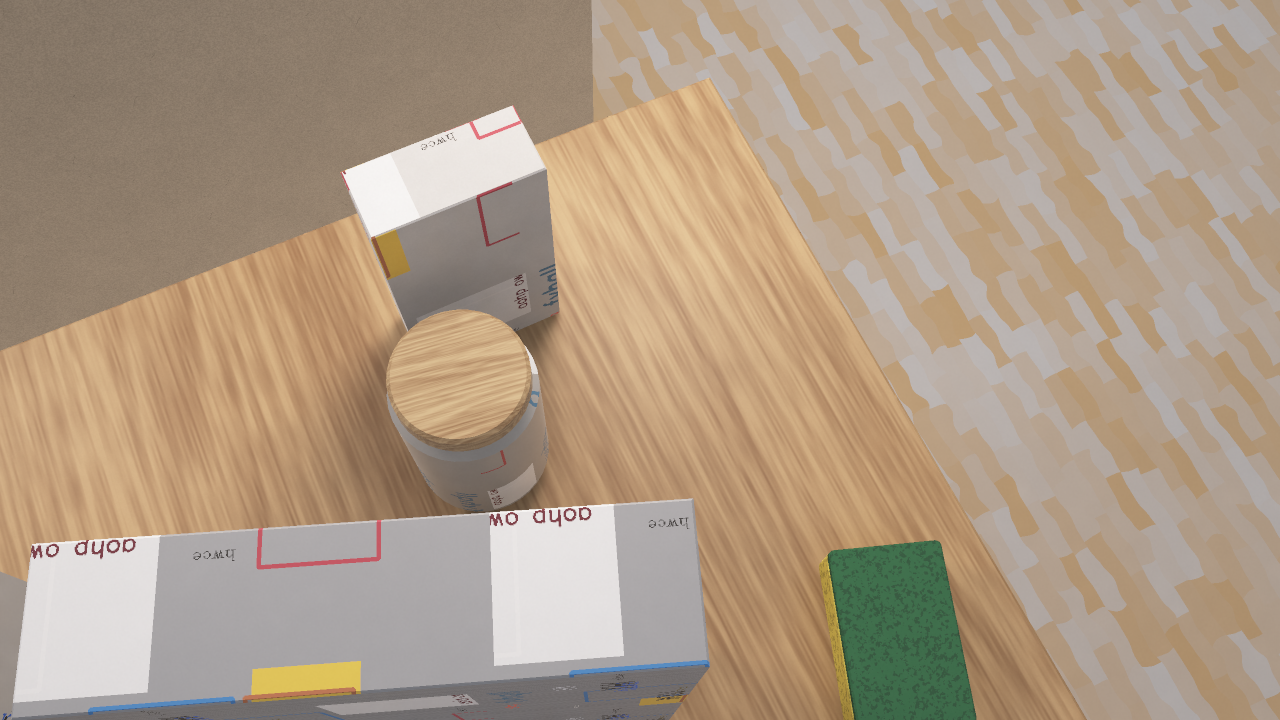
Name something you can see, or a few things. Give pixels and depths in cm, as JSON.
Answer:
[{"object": "jar", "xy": [469, 409], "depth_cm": 51.9}]

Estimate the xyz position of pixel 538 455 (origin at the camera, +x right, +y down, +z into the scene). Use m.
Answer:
(-0.054, 0.051, 0.595)

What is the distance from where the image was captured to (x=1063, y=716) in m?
0.595

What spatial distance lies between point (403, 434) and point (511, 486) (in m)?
0.081

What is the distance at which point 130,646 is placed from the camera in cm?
33.5

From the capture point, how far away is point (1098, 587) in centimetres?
124.0

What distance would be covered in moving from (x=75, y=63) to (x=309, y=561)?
22.89 inches

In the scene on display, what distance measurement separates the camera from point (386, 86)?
3.099 feet

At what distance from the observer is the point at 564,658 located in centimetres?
33.7

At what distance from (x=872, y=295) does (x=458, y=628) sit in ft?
3.571

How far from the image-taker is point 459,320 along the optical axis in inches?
21.06

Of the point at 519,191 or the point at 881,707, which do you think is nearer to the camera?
the point at 519,191

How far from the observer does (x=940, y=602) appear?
58.3 cm

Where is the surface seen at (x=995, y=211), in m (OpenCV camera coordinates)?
(0.446, -0.186, 1.410)

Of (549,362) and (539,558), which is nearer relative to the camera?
(539,558)

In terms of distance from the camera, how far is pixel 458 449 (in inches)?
20.55

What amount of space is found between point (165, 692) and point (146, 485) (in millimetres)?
327

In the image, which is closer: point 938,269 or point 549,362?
point 549,362
